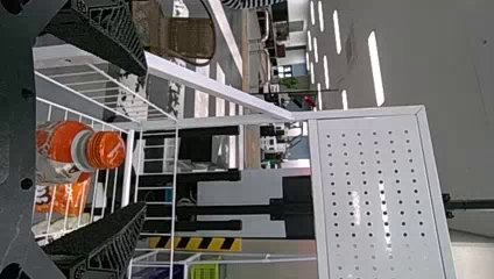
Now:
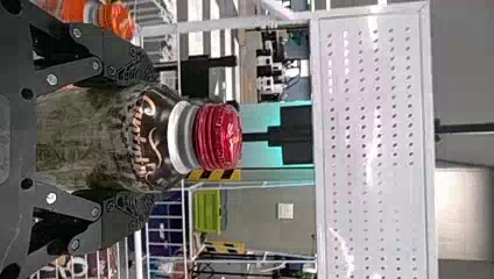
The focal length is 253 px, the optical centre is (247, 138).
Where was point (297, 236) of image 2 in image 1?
out of view
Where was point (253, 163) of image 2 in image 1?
[255, 234]
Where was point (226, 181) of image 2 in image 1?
[226, 253]
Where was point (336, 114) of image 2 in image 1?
[339, 218]
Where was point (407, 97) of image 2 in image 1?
[414, 201]
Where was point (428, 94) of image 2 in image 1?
[436, 199]
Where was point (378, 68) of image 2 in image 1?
[379, 169]
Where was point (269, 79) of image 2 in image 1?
[272, 139]
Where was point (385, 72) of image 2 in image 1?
[387, 174]
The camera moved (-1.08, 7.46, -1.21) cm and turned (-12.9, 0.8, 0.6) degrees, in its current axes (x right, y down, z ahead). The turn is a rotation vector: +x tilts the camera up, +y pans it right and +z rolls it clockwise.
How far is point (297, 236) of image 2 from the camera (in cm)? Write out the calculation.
Match in image 1: out of view, so can't triangulate
Estimated depth ≈ 201.0 cm
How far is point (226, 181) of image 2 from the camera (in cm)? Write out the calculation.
Match in image 1: (226, 253)
Lens distortion: small
With the camera's turn undone = (226, 253) rotated by (12.9, -0.8, -0.6) degrees = (225, 190)
Shift in y = 190 - 181 = 9 px, too small to triangulate
Estimated depth ≈ 211.4 cm
